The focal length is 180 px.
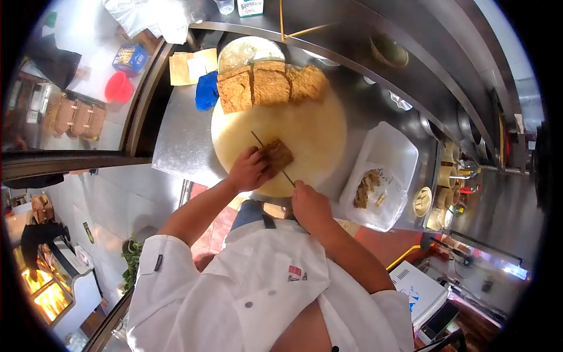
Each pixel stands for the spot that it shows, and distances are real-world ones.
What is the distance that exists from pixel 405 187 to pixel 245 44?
2.907 feet

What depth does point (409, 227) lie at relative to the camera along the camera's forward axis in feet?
2.664

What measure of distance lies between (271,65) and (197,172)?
468mm

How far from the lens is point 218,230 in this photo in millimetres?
1492

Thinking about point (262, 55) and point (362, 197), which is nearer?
point (262, 55)

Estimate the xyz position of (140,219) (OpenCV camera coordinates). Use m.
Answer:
(-1.338, 0.513, 1.360)

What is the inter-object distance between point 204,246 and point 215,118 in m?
1.436

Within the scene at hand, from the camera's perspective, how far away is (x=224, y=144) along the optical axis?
0.564m

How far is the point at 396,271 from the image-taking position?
5.286ft

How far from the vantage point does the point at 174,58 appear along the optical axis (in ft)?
1.685

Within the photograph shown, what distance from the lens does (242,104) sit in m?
0.530

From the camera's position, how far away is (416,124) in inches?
30.91

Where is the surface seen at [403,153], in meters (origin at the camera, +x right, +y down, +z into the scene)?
(0.544, -0.061, 0.622)

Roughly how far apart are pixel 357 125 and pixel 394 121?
0.938ft

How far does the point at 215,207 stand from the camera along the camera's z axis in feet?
1.563

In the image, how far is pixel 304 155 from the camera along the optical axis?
0.614 meters

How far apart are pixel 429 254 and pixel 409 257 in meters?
0.511

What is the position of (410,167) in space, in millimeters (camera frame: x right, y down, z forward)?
(587, -1, 625)

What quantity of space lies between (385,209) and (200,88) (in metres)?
0.920

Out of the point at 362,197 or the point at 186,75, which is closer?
the point at 186,75
